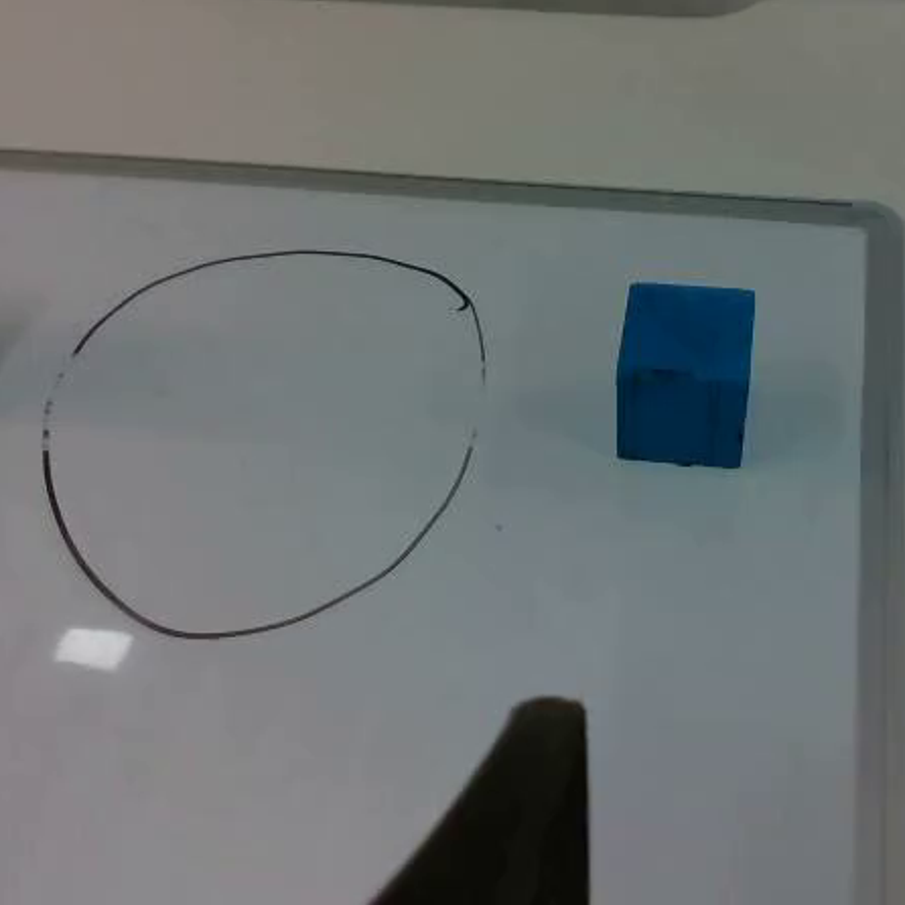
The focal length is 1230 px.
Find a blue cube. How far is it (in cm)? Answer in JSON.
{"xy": [688, 335], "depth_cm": 45.7}
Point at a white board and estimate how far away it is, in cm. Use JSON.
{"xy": [260, 427], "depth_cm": 50.1}
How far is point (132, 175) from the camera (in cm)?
61.1
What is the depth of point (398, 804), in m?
0.39
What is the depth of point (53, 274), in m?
0.56
